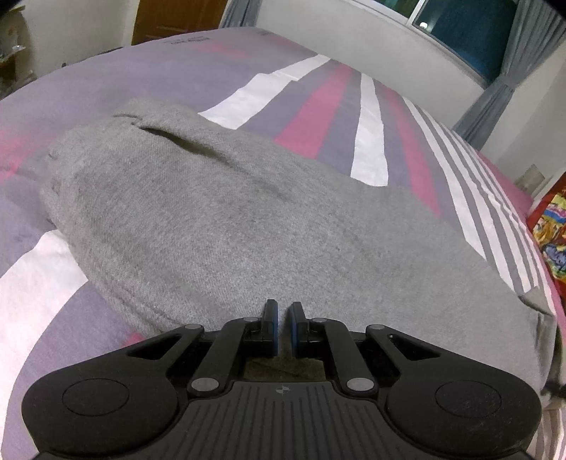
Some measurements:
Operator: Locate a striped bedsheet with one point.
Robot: (368, 142)
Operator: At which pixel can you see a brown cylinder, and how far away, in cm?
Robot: This photo doesn't show any brown cylinder.
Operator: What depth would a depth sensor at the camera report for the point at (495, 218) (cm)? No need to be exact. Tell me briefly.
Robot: Roughly 47 cm.
